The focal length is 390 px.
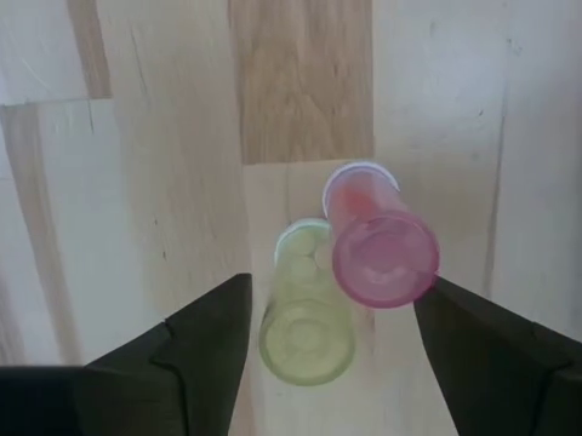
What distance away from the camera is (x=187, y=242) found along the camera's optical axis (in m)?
0.149

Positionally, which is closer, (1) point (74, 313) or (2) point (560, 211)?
(2) point (560, 211)

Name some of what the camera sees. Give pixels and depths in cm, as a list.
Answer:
- pale green pill bottle (306, 321): 8.7 cm
- pink pill bottle (380, 252): 8.1 cm

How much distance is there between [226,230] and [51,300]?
7.8 cm

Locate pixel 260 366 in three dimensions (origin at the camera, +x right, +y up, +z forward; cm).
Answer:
(-1.3, -6.1, 16.1)

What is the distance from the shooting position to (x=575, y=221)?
0.136 metres

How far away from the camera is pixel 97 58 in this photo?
0.134m

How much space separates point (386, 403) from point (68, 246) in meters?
0.141

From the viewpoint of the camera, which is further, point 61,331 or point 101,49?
point 61,331

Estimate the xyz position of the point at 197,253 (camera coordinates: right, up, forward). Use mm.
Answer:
(-35, -13, 150)

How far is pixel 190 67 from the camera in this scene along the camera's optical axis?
0.435 feet

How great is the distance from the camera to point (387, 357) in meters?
0.156

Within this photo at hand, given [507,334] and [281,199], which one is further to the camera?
[281,199]

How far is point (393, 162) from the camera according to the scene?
0.136 metres

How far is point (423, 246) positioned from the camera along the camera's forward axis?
0.081 meters

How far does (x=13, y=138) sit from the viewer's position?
0.143 m

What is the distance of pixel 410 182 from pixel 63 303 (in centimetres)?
14.2
